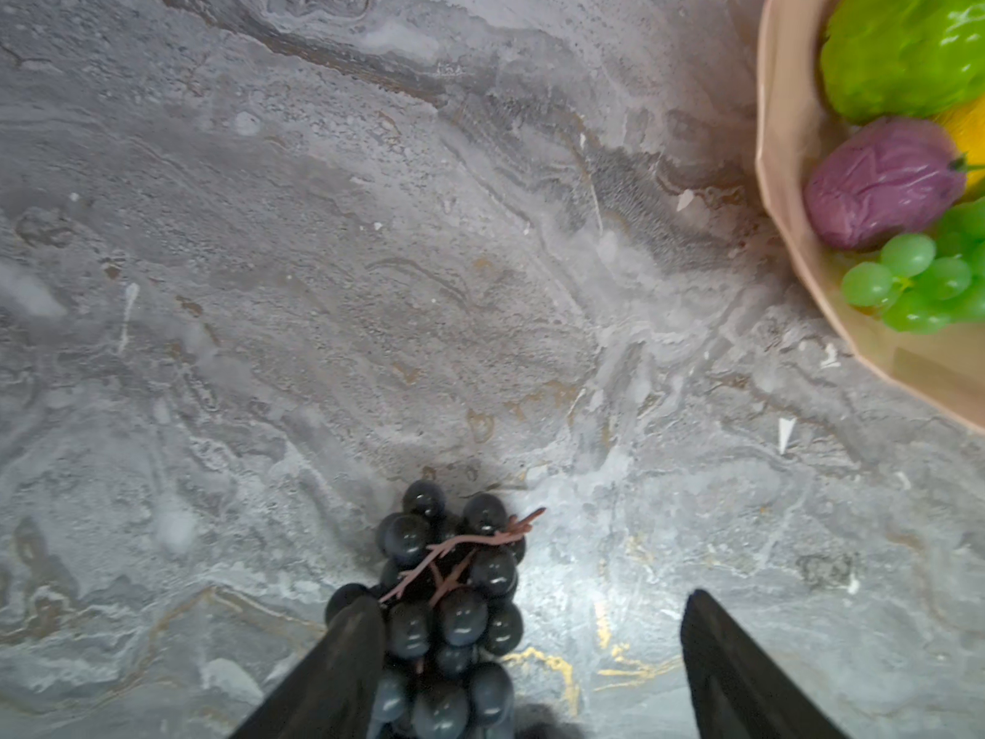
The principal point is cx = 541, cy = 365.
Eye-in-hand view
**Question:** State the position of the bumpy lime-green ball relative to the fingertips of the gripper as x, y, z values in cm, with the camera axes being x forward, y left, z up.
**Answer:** (8.0, -16.0, 17.8)

